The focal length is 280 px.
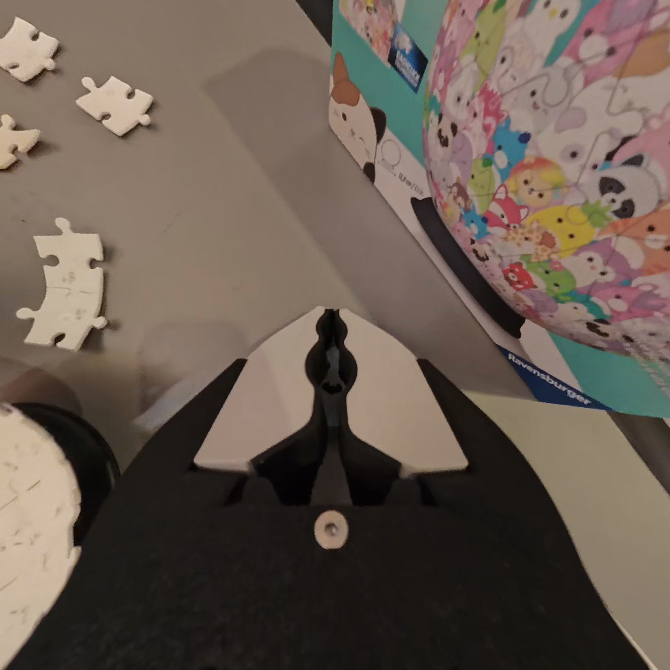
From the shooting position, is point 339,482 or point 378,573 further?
point 339,482

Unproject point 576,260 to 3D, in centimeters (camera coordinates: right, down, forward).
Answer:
(7.5, -2.3, 8.8)

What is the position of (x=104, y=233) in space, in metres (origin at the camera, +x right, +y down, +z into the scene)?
(-0.117, -0.051, 0.142)

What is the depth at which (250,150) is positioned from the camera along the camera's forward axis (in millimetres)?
155

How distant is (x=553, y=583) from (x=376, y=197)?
0.162m

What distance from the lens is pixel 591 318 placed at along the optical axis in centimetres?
9.4

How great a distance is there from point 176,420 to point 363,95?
0.480 feet

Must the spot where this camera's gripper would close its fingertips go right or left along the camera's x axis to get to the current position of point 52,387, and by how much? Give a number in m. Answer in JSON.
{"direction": "left", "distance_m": 0.130}

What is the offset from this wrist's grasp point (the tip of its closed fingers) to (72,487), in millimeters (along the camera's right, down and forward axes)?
(-89, 62, -47)

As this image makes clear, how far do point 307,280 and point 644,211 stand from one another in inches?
4.70

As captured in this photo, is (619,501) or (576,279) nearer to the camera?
(576,279)

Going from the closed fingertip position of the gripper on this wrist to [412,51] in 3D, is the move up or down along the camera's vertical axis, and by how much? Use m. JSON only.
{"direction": "up", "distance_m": 0.083}

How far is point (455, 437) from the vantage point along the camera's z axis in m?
0.070

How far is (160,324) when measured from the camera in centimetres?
13.8

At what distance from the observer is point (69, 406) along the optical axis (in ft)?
0.425

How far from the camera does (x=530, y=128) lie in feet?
0.254

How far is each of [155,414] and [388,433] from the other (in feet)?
0.381

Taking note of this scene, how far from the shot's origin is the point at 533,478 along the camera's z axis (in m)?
0.061

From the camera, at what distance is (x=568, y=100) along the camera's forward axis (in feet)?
0.220

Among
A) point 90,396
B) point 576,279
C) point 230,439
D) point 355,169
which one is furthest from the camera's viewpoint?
point 355,169

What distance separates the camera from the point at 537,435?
14.4 centimetres

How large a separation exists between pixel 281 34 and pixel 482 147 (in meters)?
0.161

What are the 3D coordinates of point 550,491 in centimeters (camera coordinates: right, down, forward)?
(10.7, 7.8, 14.0)

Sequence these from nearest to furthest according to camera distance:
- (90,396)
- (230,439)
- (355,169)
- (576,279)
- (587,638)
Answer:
(587,638), (230,439), (576,279), (90,396), (355,169)

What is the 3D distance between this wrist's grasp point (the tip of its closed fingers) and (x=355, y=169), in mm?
86

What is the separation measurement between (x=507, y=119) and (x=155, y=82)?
0.185 meters

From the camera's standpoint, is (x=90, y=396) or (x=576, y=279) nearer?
(x=576, y=279)
